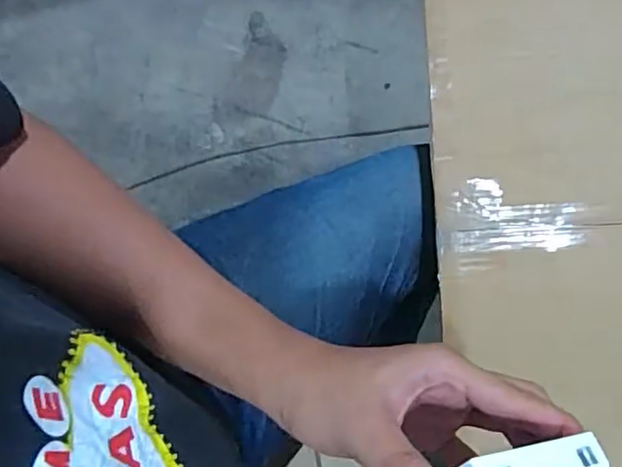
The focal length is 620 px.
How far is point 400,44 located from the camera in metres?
1.487

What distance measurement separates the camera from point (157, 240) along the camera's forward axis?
15.06 inches

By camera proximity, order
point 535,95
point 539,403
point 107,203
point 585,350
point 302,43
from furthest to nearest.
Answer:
point 302,43
point 535,95
point 585,350
point 107,203
point 539,403

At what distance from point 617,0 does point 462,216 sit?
0.283 metres

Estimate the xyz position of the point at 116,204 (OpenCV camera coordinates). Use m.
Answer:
(-0.108, -0.014, 0.392)

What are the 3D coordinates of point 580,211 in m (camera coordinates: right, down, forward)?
(0.253, -0.022, 0.552)

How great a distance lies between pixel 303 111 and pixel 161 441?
3.949 feet

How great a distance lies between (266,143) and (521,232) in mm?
988

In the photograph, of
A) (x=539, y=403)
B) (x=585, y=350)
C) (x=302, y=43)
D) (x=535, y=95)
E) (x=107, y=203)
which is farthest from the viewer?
(x=302, y=43)

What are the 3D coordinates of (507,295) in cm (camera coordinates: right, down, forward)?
(18.3, 5.7, 55.2)

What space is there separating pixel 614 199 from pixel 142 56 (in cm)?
132.4

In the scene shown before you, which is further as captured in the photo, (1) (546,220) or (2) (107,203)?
(1) (546,220)

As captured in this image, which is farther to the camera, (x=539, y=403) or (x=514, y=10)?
(x=514, y=10)

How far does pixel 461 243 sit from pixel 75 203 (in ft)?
1.051

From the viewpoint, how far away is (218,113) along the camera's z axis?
152.7cm

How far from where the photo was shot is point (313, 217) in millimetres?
608

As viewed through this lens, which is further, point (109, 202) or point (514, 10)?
point (514, 10)

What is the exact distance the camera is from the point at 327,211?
2.002 feet

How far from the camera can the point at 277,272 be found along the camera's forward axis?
569mm

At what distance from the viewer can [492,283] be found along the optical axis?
0.553 m

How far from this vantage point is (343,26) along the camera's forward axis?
153.3 cm

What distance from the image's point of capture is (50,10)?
1.719m

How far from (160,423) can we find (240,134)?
3.918 ft
